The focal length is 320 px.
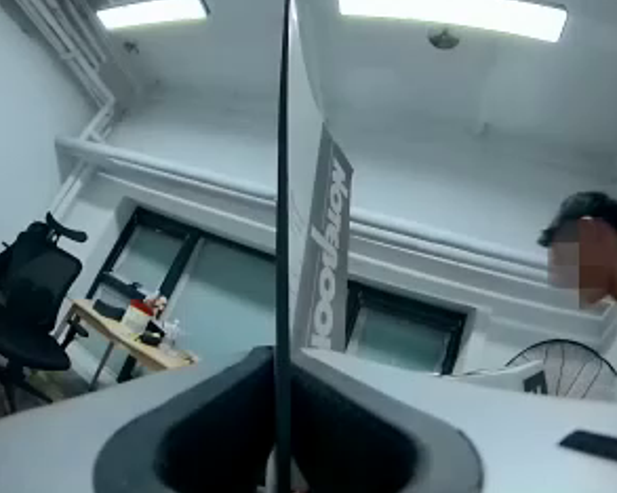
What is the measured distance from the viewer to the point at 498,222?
8.208ft

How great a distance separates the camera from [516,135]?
267.8cm

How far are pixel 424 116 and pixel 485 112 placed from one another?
58.2 centimetres

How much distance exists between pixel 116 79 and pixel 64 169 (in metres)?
1.386

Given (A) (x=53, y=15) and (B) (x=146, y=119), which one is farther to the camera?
(B) (x=146, y=119)

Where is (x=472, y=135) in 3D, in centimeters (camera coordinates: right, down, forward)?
(159.7, -100.5, 279.4)

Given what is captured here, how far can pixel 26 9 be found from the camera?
6.216 ft

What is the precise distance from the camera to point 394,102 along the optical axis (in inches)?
110.87

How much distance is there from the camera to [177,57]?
10.135 feet

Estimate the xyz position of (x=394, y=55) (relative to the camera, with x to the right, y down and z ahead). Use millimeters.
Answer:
(764, -1565, 2346)

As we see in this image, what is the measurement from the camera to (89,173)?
11.172 ft

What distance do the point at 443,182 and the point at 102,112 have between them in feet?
12.784

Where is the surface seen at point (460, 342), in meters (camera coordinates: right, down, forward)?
(1.229, 0.799, 2.525)

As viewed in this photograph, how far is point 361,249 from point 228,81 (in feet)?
7.986

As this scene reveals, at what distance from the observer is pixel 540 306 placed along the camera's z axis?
226.9 cm

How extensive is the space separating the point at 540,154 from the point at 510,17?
173.1 centimetres

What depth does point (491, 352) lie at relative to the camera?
223.5 cm

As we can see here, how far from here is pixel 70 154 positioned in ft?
10.927

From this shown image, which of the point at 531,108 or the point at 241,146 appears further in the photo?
the point at 241,146

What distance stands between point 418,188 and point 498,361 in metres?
1.509

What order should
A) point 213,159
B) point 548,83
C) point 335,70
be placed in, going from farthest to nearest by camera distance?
point 213,159
point 335,70
point 548,83

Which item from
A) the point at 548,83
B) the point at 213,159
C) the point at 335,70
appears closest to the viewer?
the point at 548,83

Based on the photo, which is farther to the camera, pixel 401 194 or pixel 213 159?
pixel 213 159
